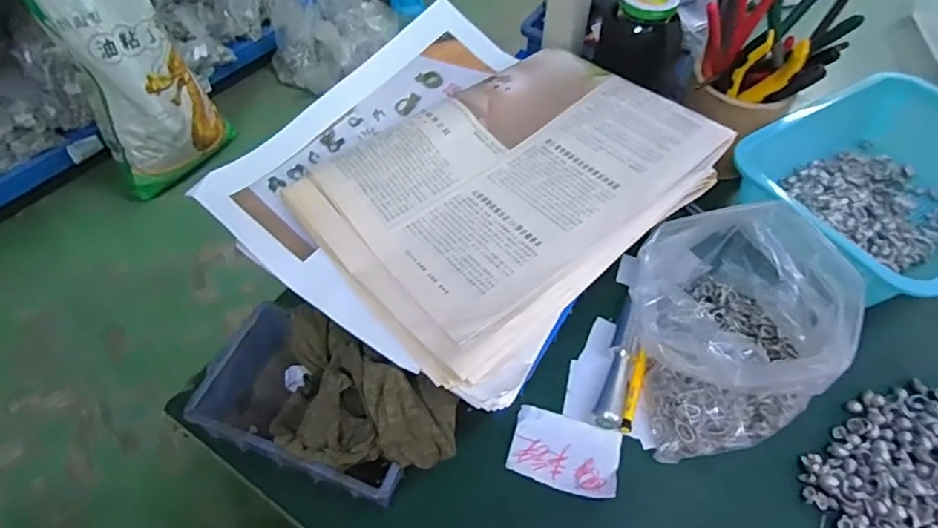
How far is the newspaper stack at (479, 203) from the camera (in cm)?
39.2
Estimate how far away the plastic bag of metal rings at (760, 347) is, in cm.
39.4
